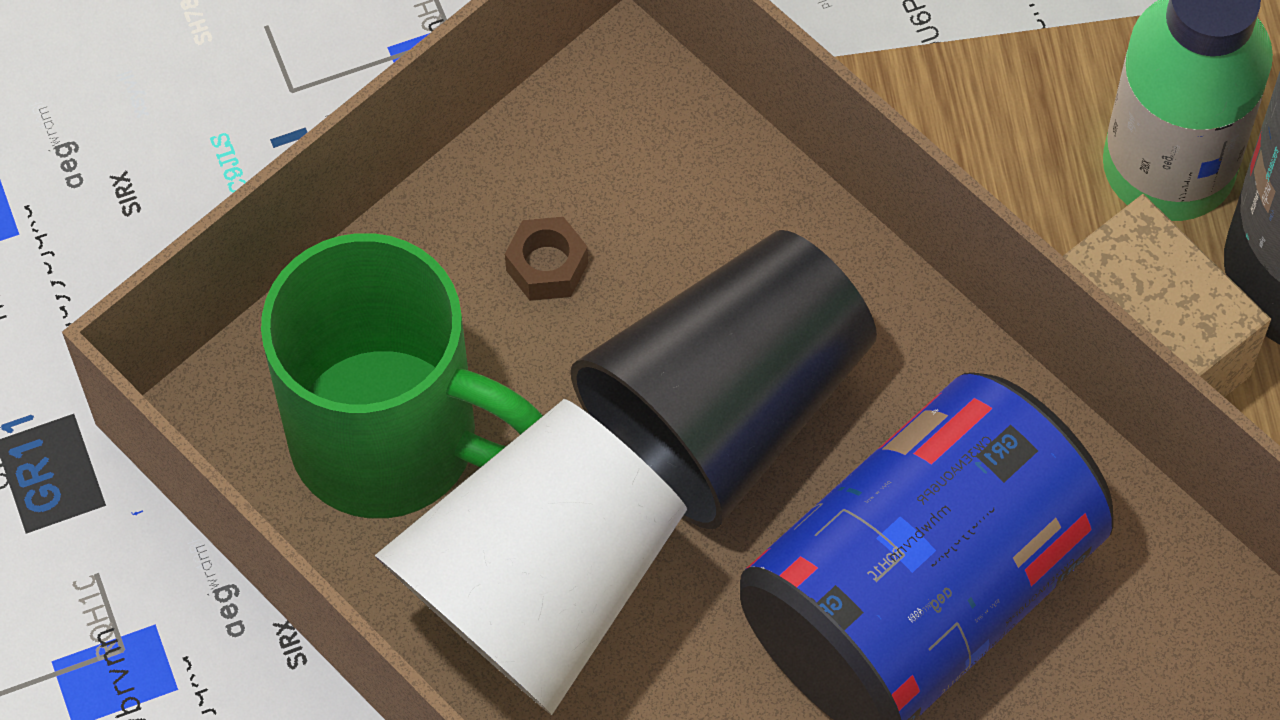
The can at (928,552): less than 2 m from camera? (yes/no) Answer: yes
Which is closer to the camera if you compare pixel (619,74) and the cup at (540,549)? Answer: The cup at (540,549), by the look of it.
Depth check: is pixel (29,18) in front of pixel (562,626) from the camera's point of view? (yes/no) Answer: no
depth of the mug at (370,351)
In metres, please. Answer: That's 1.201 m.
Measure the mug at (370,351) to the can at (928,552), straight line. In metres, please. Answer: Around 0.227 m.
Guess how far pixel (235,503) is from the lens. In metres, please. Answer: Roughly 1.103 m from the viewpoint.
Quick one: depth of pixel (251,546)? In metres, please. Answer: Looks like 1.126 m.
How far are pixel (29,18) and pixel (235,503) from each other? In metres, please. Answer: Approximately 0.260 m.
